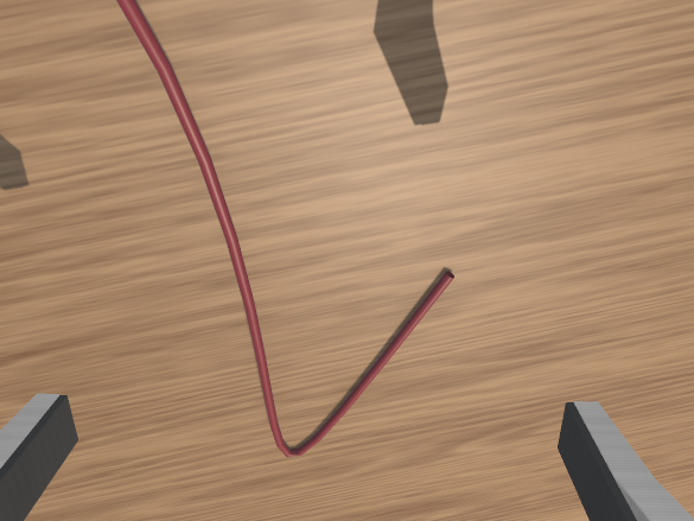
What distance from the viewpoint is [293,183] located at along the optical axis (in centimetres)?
16.3

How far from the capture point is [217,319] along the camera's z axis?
196 millimetres

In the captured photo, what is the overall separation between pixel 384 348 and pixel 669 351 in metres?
0.136

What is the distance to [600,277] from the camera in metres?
0.210

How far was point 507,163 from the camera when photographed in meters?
0.169

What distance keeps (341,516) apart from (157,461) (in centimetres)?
11.7

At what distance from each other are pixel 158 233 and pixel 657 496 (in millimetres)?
142

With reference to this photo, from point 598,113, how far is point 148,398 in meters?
0.192

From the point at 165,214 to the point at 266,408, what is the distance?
4.08 inches

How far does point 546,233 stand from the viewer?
191 mm

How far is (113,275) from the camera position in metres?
0.177

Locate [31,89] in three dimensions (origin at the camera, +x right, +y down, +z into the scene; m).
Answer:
(-0.078, -0.042, 0.135)

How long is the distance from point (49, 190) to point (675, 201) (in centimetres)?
20.1

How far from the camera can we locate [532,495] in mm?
331

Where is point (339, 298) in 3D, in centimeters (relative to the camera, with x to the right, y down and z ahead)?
(-0.3, 1.4, 19.8)

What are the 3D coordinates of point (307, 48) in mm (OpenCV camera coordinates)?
(-10, -54, 137)

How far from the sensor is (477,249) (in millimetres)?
191

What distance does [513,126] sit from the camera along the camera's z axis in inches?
6.32
